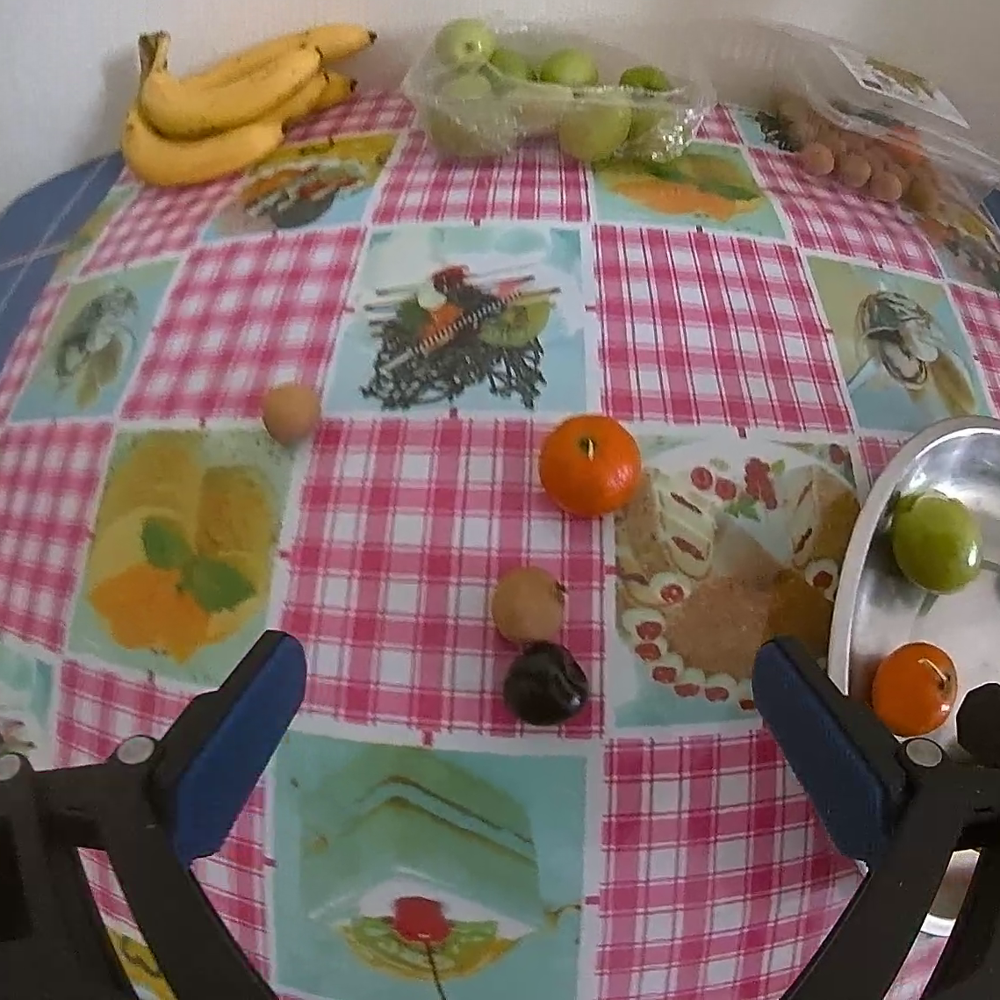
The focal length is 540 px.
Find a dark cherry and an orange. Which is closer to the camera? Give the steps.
Dark cherry: pixel (543, 681), depth ≈ 16.4 cm
Orange: pixel (590, 465), depth ≈ 18.6 cm
Compare the depths: 16.4 < 18.6
Answer: dark cherry
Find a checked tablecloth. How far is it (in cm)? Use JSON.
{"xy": [698, 314], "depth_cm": 25.1}
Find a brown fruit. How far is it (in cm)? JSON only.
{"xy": [528, 604], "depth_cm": 17.5}
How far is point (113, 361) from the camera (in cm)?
24.8
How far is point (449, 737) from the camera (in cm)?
17.6
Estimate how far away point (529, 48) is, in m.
0.306
